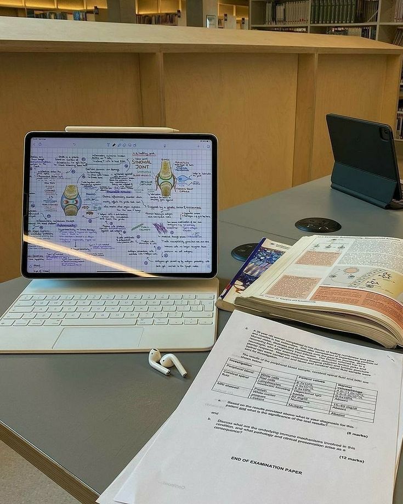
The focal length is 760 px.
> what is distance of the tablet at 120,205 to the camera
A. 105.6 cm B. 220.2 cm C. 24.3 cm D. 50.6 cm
A
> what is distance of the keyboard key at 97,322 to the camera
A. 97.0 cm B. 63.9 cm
A
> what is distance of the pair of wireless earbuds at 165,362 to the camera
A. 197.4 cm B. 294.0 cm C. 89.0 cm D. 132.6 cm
C
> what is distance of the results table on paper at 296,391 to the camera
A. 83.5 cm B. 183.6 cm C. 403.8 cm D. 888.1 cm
A
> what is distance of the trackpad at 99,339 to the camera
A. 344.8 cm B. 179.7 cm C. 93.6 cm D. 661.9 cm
C
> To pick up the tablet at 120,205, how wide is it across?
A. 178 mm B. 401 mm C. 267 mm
C
